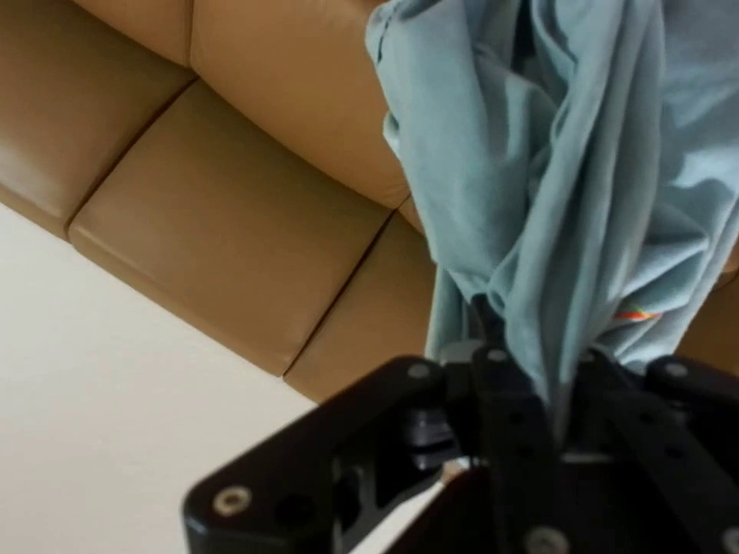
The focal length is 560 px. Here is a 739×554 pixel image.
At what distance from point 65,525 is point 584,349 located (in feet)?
5.349

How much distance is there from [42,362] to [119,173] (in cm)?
49.3

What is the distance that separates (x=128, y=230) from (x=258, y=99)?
41.6 centimetres

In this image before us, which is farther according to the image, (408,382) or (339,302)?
(339,302)

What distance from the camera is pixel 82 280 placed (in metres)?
1.408

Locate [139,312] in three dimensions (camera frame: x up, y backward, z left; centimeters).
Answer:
(-8.5, -141.9, 55.6)

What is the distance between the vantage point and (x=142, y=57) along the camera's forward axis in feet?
4.395

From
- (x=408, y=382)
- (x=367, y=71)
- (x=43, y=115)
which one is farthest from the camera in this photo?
(x=43, y=115)

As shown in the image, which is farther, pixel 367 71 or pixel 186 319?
pixel 186 319

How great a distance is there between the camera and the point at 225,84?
1311mm

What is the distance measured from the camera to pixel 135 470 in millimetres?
1432

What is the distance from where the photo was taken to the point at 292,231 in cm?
135.0

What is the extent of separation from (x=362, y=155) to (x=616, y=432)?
1216 millimetres

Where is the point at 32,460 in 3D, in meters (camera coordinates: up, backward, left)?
(-0.440, -1.414, 0.803)

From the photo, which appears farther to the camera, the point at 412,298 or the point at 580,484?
the point at 412,298

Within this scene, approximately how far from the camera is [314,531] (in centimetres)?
8.7

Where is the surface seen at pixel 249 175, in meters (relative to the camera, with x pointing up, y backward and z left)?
(0.239, -1.355, 0.281)

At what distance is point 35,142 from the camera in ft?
4.267

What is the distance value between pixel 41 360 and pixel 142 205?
0.456 meters

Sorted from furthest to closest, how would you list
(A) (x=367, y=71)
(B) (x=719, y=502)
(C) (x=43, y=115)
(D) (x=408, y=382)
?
1. (C) (x=43, y=115)
2. (A) (x=367, y=71)
3. (D) (x=408, y=382)
4. (B) (x=719, y=502)

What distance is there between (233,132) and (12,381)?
30.96 inches

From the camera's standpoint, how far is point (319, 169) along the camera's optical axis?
1.387 m

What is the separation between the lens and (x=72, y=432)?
55.78 inches
